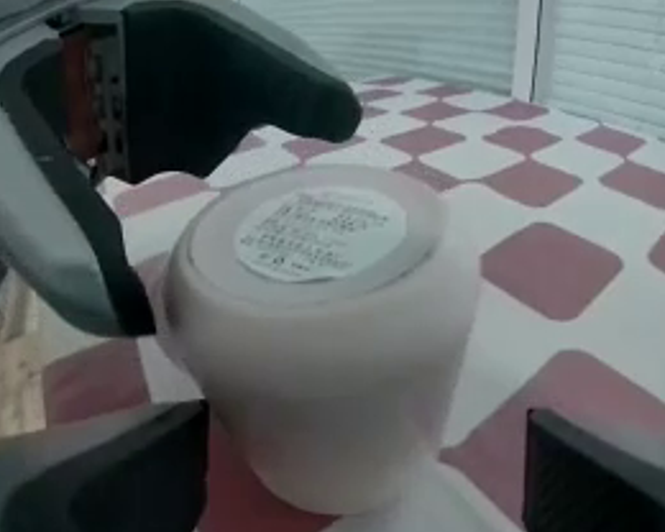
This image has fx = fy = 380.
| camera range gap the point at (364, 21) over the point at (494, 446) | 0.59 meters. |
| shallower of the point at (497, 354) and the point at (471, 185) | The point at (497, 354). |
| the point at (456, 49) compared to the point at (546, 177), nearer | The point at (546, 177). |
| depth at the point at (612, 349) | 0.16 meters. |
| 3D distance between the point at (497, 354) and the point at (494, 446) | 0.05 meters. |
